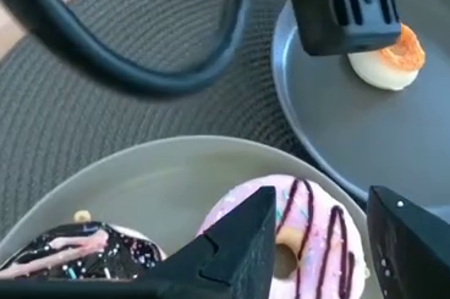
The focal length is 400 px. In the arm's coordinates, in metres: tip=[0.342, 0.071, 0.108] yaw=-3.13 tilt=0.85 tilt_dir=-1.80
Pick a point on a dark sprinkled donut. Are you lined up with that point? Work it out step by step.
Dark sprinkled donut: pixel (67, 254)
Spot straight below the gripper: (243, 267)
Offset right in the picture ~ -0.078 m
Offset up in the picture ~ -0.002 m
Picture right, in the arm's axes = (cos(yaw), sin(yaw)) = (cos(-3.13), sin(-3.13)) = (-1.000, -0.012)
Picture up, in the arm's axes = (-sin(yaw), cos(yaw)) = (0.012, -1.000)
Move = offset right * picture right + offset up * picture up = -0.078 * (-1.000, -0.012) + (-0.002) * (0.012, -1.000) = (0.078, 0.003) m
New position = tip + move = (0.342, 0.071) + (0.078, 0.003) = (0.420, 0.074) m
Distance to move = sqrt(0.078**2 + 0.003**2) = 0.078 m
Lined up (within 0.02 m)? 0.078 >= 0.02, so no
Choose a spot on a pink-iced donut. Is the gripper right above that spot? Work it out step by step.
Pink-iced donut: pixel (305, 267)
Spot straight below the gripper: (243, 267)
Offset right in the picture ~ 0.025 m
Offset up in the picture ~ -0.004 m
Picture right, in the arm's axes = (cos(yaw), sin(yaw)) = (cos(-3.13), sin(-3.13)) = (-1.000, -0.012)
Picture up, in the arm's axes = (-sin(yaw), cos(yaw)) = (0.012, -1.000)
Move = offset right * picture right + offset up * picture up = 0.025 * (-1.000, -0.012) + (-0.004) * (0.012, -1.000) = (-0.025, 0.004) m
New position = tip + move = (0.342, 0.071) + (-0.025, 0.004) = (0.317, 0.075) m
Distance to move = sqrt((-0.025)**2 + 0.004**2) = 0.025 m
Lined up (within 0.02 m)? 0.025 >= 0.02, so no
